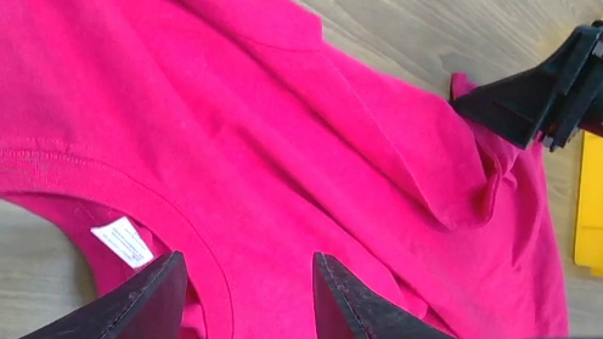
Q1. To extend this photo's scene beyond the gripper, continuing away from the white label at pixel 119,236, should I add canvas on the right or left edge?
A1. Right

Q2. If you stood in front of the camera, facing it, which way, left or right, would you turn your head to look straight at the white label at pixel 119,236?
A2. Right

